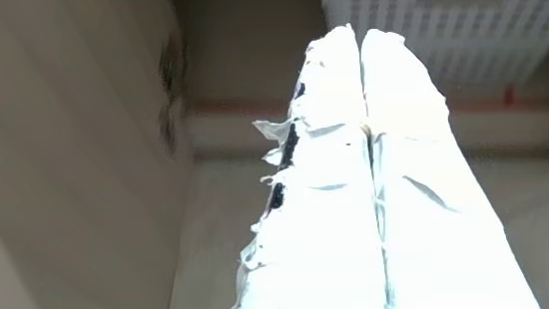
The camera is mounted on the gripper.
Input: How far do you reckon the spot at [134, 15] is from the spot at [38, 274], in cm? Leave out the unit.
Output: 21.4
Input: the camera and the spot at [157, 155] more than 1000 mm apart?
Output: no
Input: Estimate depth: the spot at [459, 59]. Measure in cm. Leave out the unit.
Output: 62.6
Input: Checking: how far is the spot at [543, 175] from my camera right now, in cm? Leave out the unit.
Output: 72.6
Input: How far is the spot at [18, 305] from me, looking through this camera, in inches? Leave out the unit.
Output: 13.7
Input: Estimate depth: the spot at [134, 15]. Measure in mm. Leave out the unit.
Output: 494
